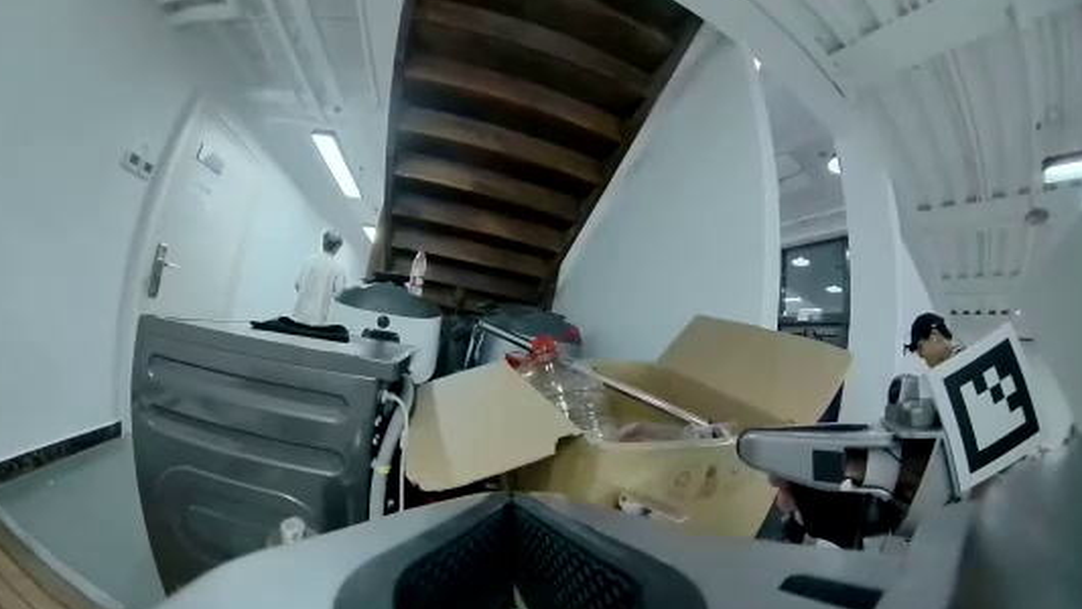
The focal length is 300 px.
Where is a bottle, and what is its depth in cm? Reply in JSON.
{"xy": [565, 386], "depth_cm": 75.0}
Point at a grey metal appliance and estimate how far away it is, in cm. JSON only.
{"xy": [252, 425], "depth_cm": 40.7}
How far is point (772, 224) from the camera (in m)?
0.828
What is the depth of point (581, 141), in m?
1.529
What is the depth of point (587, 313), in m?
2.007
